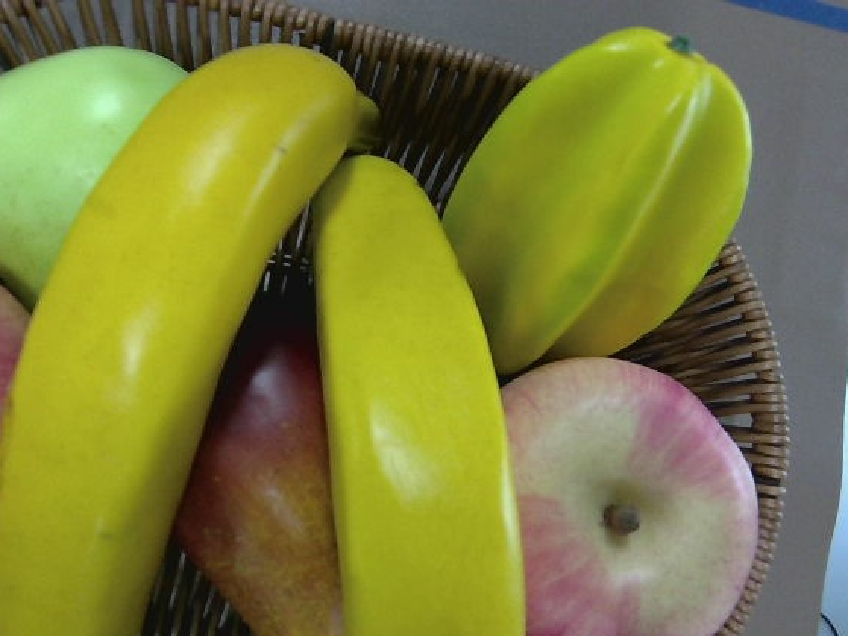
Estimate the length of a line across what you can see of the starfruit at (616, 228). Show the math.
Physical size ≈ 7.1 cm
Edges: (502, 114), (686, 298)
Size in pixels = √((686 − 502)² + (298 − 114)²) = 260 px
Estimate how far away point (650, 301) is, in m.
0.190
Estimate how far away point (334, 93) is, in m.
0.168
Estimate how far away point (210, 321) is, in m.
0.141
